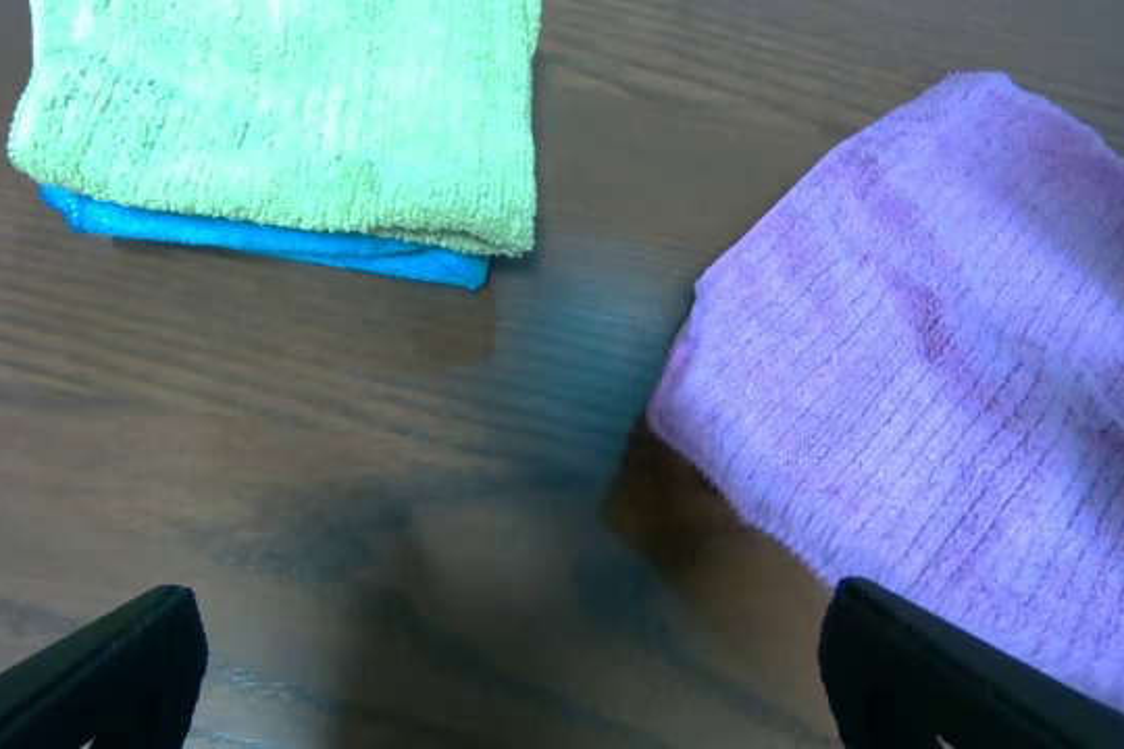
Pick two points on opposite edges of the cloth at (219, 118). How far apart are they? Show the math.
Physical size: about 15.2 cm
Opposite edges: (16, 112), (530, 128)
Size in pixels = sqrt((530 - 16)^2 + (128 - 112)^2) = 514 px
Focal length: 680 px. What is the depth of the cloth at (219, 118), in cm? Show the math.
Distance = focal length * physical size / size in pixels = 680 * 15.2 / 514 = 20.1 cm
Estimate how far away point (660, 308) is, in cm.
25.4
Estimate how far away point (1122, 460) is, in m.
0.240
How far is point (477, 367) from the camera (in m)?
0.235
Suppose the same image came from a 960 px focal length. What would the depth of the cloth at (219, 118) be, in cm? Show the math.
Distance = focal length * physical size / size in pixels = 960 * 15.2 / 514 = 28.4 cm
